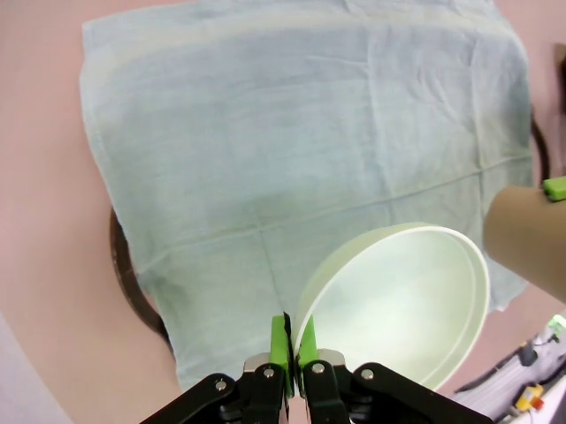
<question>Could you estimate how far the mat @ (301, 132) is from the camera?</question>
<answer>22.2 cm</answer>
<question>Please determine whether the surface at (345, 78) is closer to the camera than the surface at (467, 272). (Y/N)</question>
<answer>N</answer>
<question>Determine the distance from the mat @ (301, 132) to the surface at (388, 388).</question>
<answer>17.6 cm</answer>
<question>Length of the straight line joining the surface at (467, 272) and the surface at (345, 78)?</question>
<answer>16.1 cm</answer>
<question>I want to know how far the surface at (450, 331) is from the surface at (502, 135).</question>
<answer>23.0 cm</answer>
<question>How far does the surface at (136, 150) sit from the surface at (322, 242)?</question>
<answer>14.7 cm</answer>
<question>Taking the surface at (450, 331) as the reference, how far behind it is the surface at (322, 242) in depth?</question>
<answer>5.5 cm</answer>
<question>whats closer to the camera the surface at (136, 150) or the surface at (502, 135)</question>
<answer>the surface at (136, 150)</answer>
